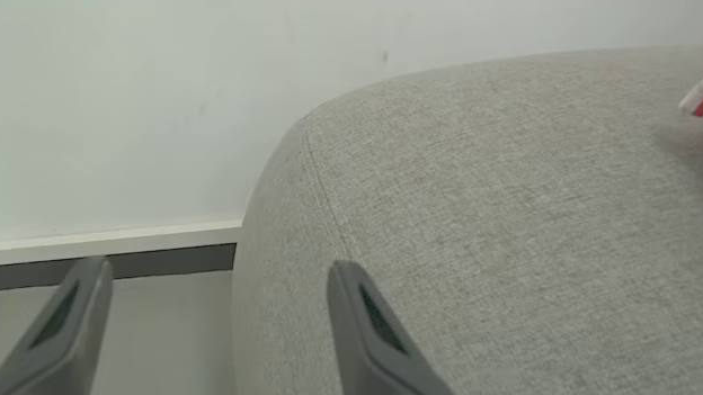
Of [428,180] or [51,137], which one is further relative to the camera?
[51,137]

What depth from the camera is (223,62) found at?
1.715ft

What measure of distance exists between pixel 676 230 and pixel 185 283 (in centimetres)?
54.8

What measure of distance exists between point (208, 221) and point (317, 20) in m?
0.247

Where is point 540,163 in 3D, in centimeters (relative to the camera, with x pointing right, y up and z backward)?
(6.8, 1.2, -22.3)

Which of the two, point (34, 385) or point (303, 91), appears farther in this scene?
point (303, 91)

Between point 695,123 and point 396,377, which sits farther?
point 695,123

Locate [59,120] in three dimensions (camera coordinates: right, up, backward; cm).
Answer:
(-28.7, 7.9, -50.6)

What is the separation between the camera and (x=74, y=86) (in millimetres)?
492

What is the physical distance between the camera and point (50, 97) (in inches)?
19.29

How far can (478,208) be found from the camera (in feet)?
0.684

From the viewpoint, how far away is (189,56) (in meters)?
0.510

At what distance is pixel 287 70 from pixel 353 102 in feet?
0.857

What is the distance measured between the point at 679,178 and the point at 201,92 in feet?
1.391

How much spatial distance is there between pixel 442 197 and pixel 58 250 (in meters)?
0.513

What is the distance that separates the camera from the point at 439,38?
0.571 m

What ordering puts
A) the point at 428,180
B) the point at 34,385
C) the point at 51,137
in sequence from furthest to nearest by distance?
the point at 51,137 > the point at 428,180 > the point at 34,385

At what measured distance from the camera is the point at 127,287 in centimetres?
61.7

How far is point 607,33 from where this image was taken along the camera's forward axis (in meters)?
0.616

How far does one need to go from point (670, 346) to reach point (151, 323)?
0.534 metres

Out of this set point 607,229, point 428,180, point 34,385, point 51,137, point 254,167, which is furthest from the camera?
point 254,167

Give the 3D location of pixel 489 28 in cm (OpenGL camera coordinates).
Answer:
(12.7, 16.1, -57.9)

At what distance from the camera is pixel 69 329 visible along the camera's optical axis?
7.9 cm
